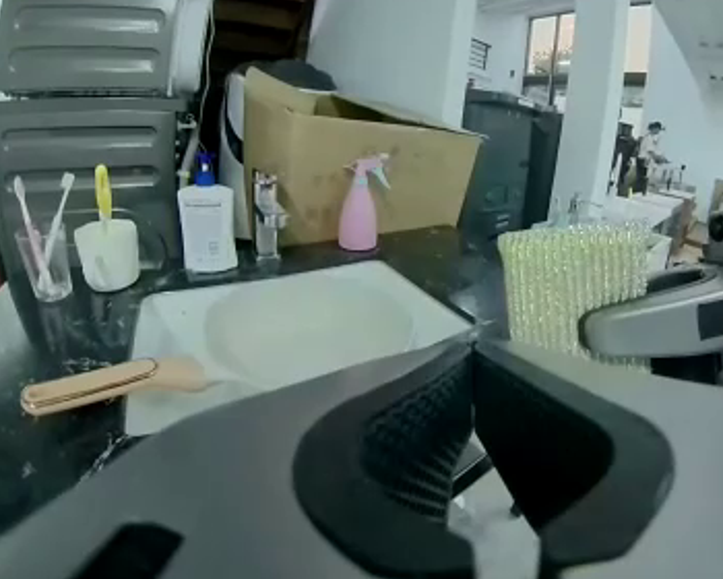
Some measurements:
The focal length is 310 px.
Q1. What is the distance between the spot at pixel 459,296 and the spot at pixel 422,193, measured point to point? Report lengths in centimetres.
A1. 35.5 cm.

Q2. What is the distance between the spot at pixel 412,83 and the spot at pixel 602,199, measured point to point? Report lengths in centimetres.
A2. 119.7 cm.

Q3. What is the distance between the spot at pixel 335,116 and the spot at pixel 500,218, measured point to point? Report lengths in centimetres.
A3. 93.7 cm.

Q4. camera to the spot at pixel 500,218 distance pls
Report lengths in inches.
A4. 56.4 in.

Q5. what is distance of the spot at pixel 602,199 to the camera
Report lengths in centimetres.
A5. 129.3 cm.

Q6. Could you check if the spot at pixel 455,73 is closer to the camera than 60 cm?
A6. No.

